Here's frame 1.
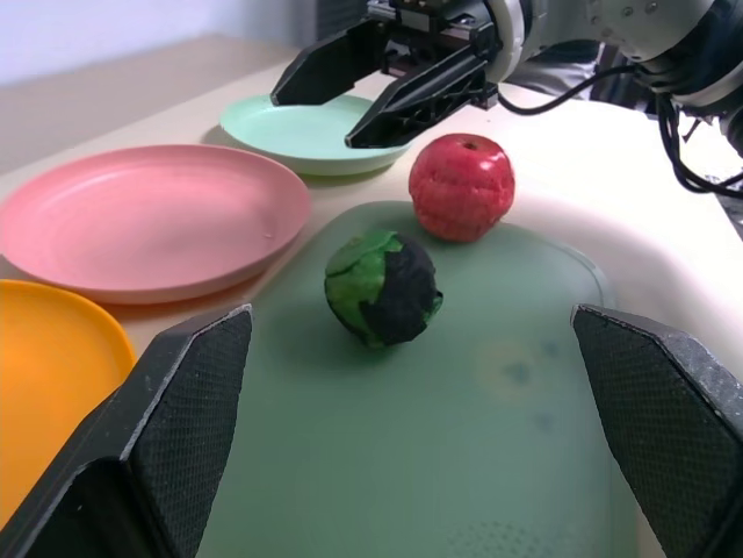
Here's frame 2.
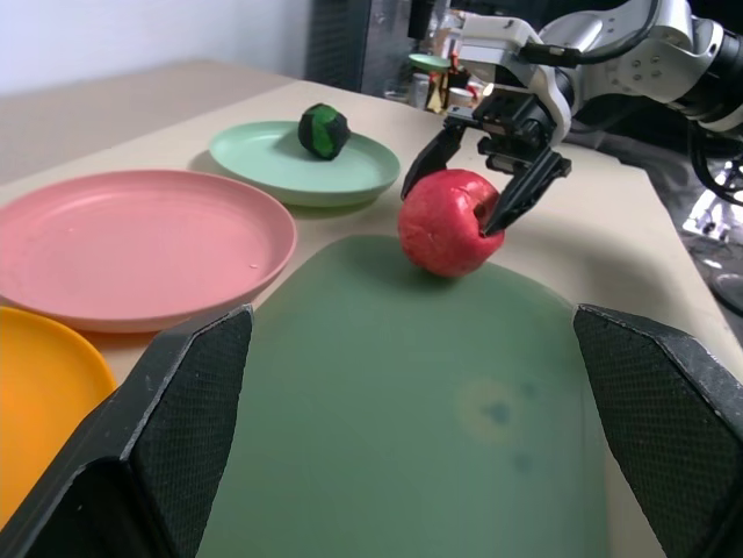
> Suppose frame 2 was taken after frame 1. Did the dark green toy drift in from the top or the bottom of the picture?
the bottom
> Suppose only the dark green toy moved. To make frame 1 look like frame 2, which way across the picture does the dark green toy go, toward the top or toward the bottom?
toward the top
